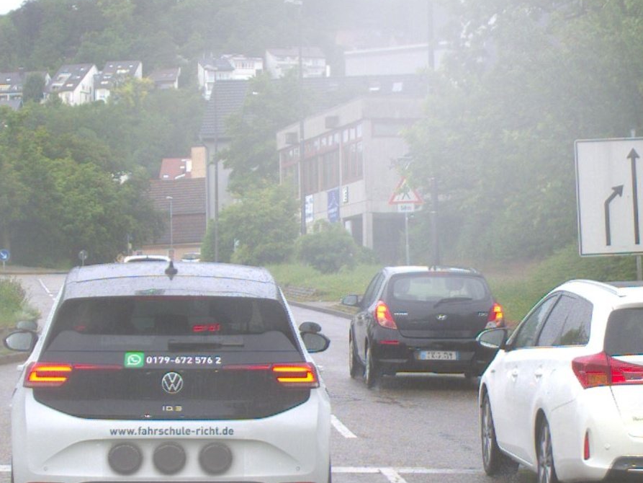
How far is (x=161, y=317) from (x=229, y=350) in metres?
0.40

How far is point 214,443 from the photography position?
1259 cm

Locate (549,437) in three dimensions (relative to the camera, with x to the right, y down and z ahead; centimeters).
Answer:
(149, 128, 1624)

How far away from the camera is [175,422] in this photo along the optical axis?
12609 mm

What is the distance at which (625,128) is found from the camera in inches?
1559

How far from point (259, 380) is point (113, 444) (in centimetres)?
83

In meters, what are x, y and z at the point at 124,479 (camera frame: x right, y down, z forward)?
(-1.01, 1.21, 12.61)

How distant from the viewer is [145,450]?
1259 cm

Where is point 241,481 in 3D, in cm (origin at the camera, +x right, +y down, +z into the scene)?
(-41, 122, 1264)

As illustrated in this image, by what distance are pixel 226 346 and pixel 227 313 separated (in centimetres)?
22

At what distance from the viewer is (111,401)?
12661mm

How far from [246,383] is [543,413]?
4.08 meters

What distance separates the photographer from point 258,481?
1265 cm

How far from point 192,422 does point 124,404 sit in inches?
14.4

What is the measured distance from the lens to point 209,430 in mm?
12609

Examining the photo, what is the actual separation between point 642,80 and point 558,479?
24005mm

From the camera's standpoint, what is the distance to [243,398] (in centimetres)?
1274

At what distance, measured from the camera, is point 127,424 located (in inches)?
500
